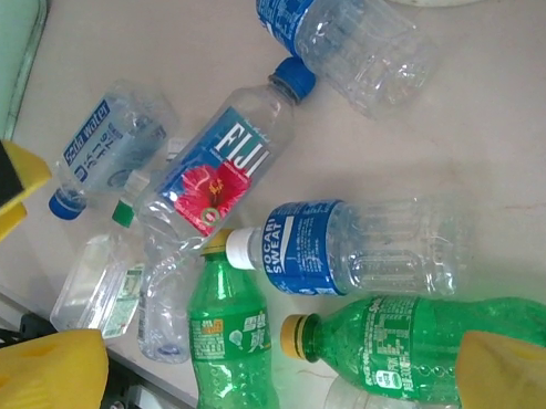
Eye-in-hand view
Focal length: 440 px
Input: With the camera's leftward direction counted as positive, is the sideways correction the gripper needs to line up with the green bottles at pixel (423,346) negative or positive?
Output: Negative
Input: If the image is split into two equal columns numbered 0 and 1 from the right, which holds the green bottles at pixel (423,346), column 0 or column 1?
Output: Column 0
